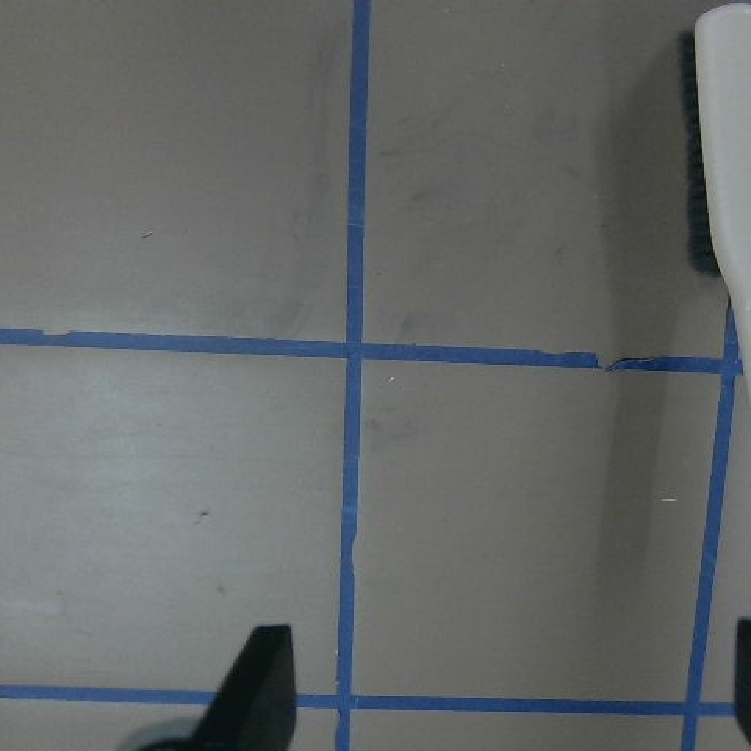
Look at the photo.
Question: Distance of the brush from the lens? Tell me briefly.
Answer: About 16 inches.

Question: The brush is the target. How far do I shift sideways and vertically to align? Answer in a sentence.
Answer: 5 inches right and 5 inches up should do it.

